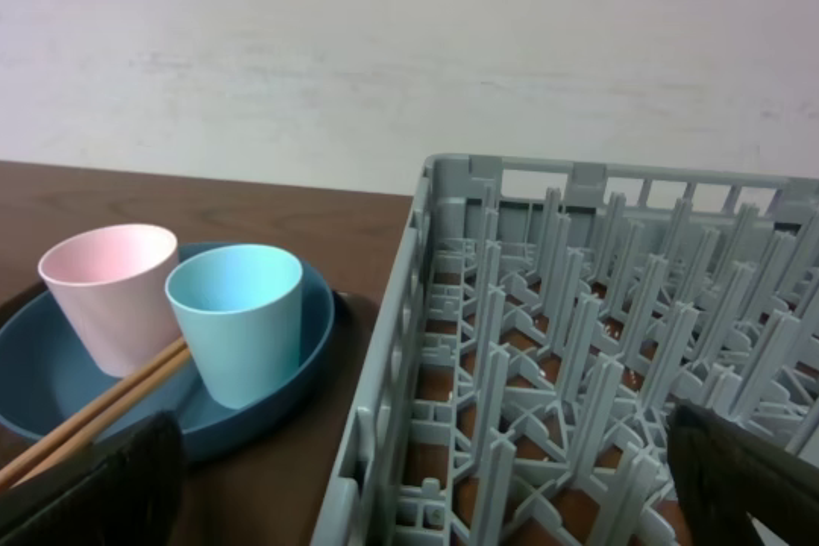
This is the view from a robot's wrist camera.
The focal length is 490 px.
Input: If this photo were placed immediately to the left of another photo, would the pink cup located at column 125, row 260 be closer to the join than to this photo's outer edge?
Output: No.
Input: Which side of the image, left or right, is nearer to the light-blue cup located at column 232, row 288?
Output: Left.
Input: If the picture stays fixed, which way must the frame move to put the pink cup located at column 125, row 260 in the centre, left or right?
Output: Left.
